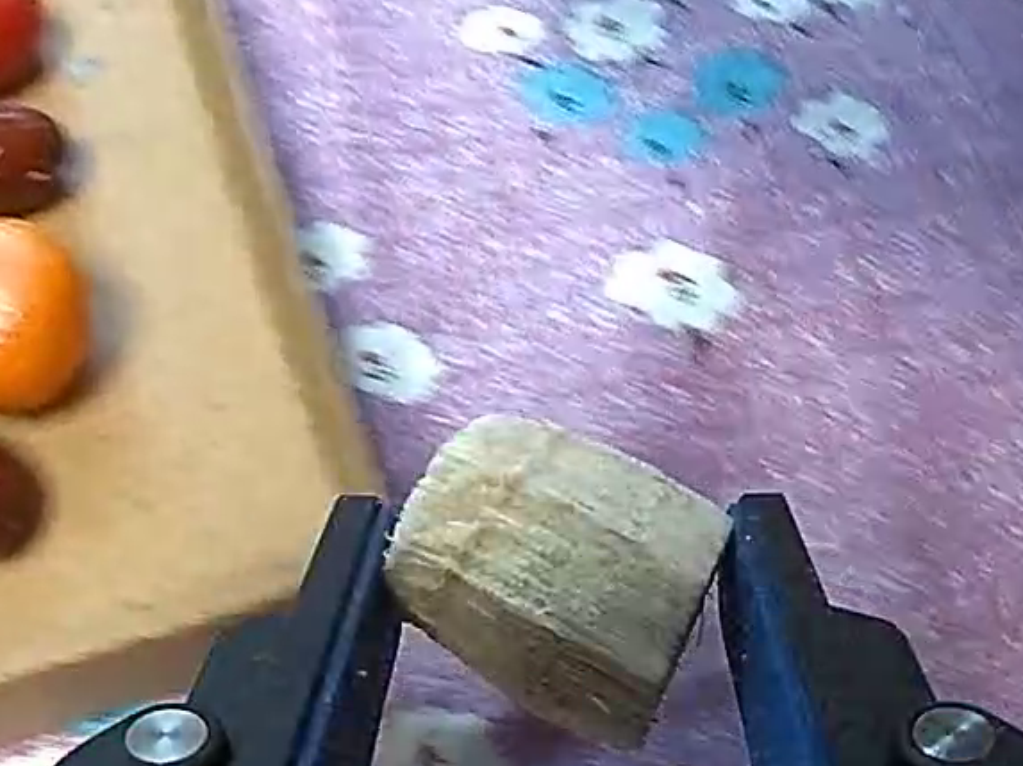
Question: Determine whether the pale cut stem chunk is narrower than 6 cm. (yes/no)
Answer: Yes

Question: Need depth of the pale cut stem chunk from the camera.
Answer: Roughly 10 cm

